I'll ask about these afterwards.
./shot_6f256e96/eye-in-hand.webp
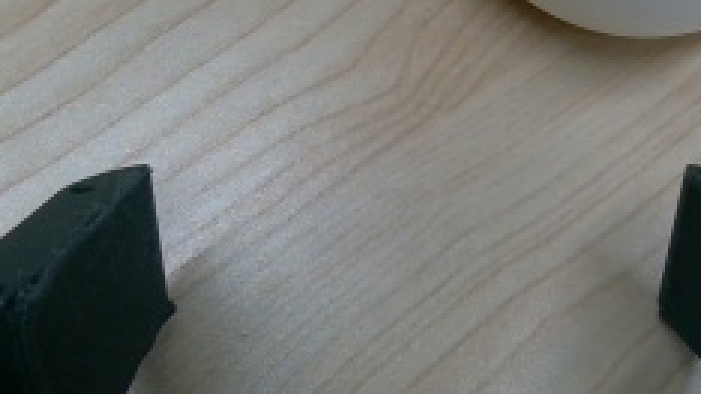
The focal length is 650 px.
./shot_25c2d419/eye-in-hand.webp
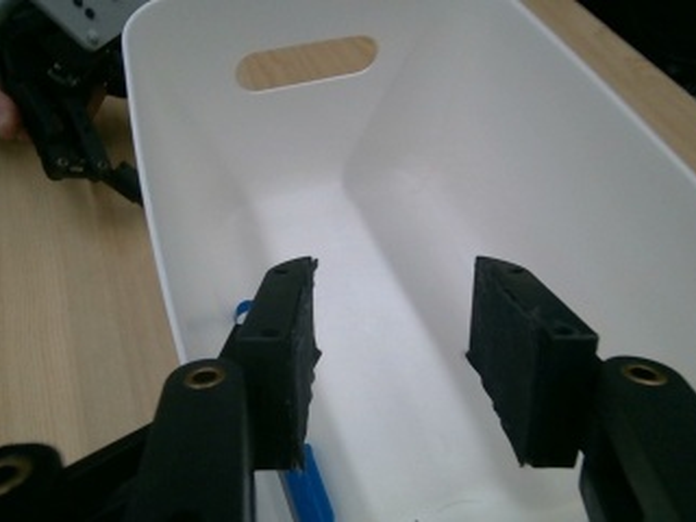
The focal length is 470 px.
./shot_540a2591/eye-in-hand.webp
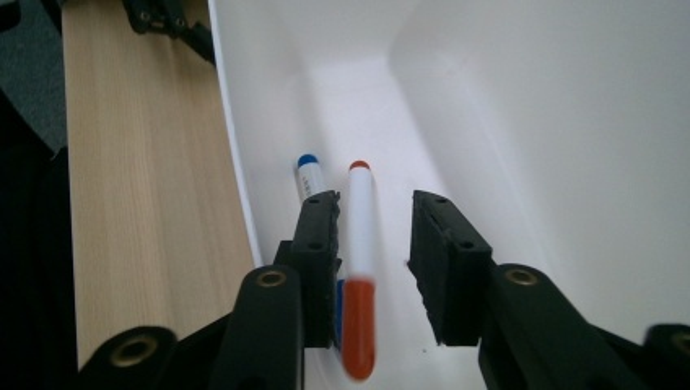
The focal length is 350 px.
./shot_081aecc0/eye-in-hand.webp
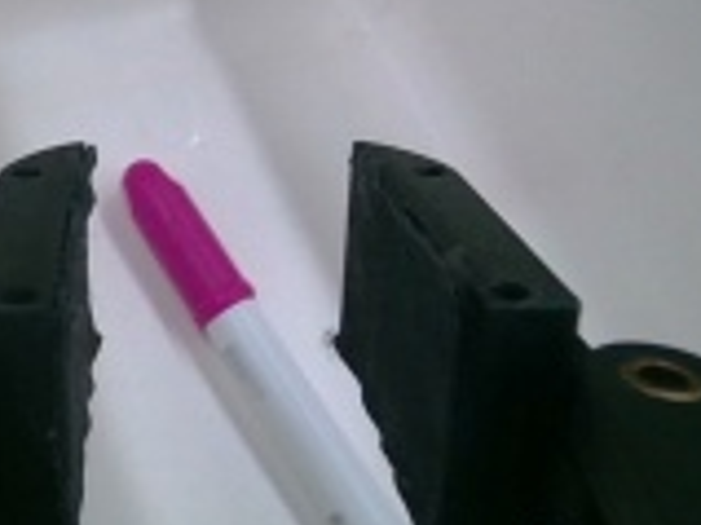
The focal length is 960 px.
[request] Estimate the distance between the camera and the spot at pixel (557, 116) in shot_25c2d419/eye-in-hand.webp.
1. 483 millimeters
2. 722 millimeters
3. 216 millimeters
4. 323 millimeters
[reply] 3
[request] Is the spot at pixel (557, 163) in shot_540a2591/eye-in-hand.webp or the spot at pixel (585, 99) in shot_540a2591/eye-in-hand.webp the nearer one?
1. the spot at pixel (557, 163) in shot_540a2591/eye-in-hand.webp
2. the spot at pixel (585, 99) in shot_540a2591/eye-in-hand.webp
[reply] 2
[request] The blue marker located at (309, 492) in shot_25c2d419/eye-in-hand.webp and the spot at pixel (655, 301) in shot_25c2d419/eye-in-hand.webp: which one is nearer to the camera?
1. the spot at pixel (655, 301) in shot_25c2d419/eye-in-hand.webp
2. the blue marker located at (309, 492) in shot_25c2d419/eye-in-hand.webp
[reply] 1
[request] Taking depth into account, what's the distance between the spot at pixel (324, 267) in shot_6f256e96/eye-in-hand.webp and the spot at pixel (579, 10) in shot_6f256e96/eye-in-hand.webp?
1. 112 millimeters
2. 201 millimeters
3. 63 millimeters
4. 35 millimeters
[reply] 3
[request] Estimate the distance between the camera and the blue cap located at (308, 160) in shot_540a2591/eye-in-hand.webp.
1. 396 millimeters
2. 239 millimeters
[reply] 2
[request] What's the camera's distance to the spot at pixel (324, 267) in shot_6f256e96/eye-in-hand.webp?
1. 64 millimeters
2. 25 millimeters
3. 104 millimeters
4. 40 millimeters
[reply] 3
